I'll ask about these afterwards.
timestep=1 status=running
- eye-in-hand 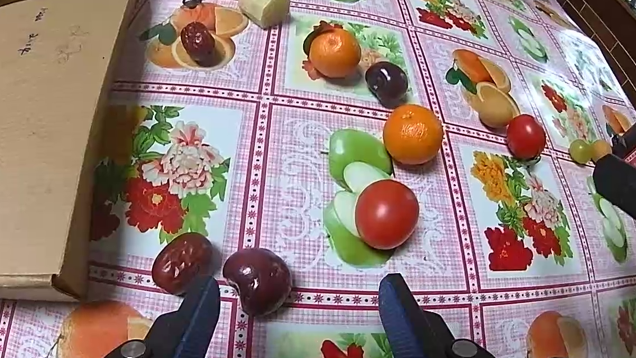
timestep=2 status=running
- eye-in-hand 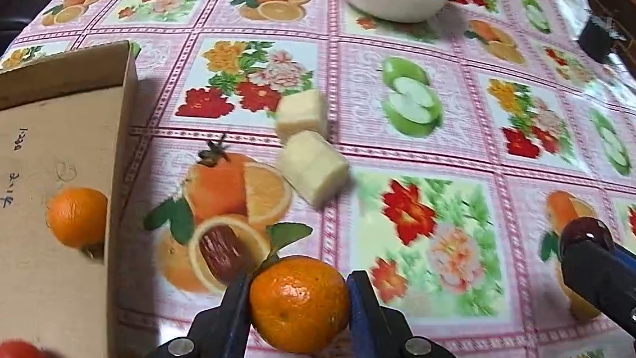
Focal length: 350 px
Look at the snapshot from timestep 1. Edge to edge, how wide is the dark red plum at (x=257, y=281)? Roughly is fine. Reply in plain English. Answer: About 24mm.
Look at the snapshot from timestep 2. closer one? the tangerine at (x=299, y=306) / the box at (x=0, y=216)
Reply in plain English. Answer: The tangerine is closer.
